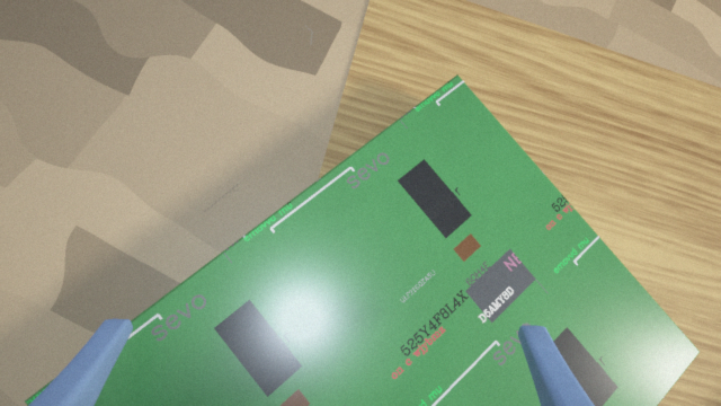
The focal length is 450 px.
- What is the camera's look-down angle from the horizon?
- 74 deg
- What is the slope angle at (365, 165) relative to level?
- 0 deg
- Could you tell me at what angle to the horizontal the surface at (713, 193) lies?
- 0 deg
